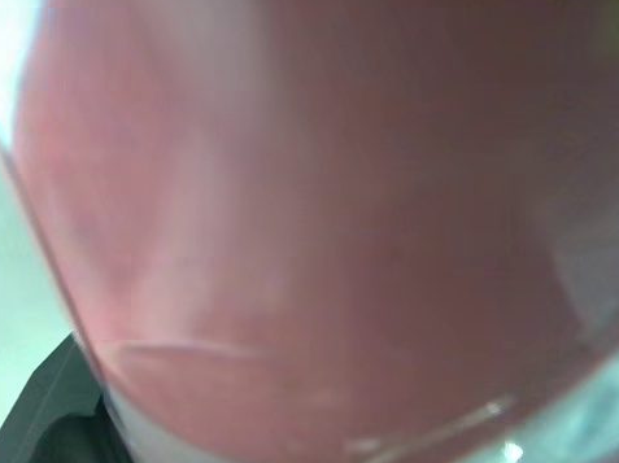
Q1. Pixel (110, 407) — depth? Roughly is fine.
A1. 0.07 m

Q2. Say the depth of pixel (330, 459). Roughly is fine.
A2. 0.07 m

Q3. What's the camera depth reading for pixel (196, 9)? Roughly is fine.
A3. 0.10 m

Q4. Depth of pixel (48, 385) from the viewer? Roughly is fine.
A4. 0.06 m

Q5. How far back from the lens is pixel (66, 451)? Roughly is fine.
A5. 0.06 m

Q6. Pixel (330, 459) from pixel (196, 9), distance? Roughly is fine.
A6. 0.09 m

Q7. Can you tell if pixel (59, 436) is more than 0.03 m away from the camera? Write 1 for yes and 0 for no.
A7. 1

